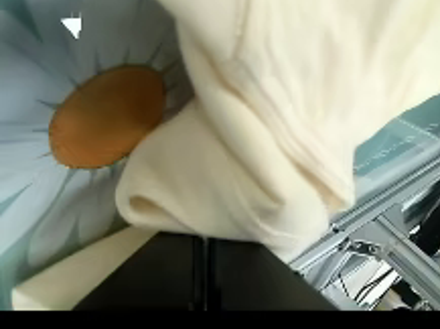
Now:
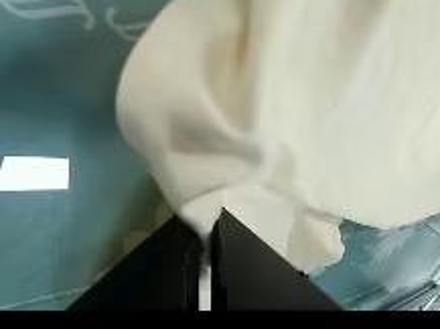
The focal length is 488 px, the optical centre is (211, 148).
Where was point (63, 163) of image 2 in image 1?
out of view
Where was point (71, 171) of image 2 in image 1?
out of view
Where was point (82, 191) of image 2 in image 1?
out of view
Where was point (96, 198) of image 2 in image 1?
out of view
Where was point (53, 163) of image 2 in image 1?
out of view
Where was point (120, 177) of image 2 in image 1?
out of view
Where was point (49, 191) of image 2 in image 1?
out of view
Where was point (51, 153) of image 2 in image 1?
out of view
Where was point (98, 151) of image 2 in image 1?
out of view
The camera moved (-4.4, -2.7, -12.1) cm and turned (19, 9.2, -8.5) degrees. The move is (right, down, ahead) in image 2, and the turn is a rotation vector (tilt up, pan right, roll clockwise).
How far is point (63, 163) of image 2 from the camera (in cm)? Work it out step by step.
Match in image 1: out of view, so can't triangulate
Depth: about 16.5 cm
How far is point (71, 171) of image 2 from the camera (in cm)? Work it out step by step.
Match in image 1: out of view, so can't triangulate
Depth: about 17.0 cm
